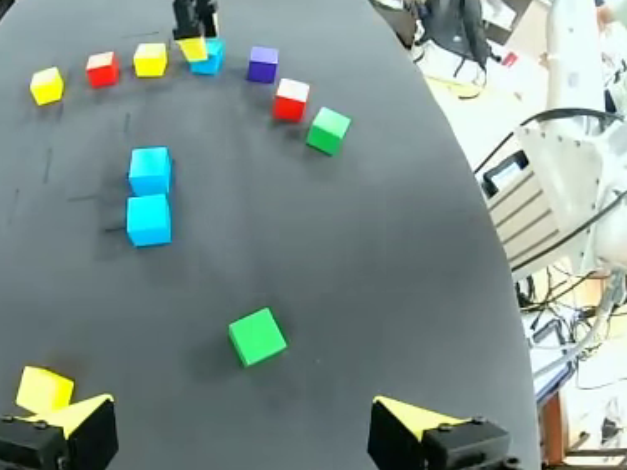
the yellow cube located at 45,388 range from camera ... 16.7 centimeters
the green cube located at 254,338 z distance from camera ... 22.2 centimeters
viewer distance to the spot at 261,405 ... 23.0 centimeters
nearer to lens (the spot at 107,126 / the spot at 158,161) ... the spot at 158,161
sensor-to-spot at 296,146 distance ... 34.0 centimeters
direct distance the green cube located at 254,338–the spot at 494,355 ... 23.3 centimeters
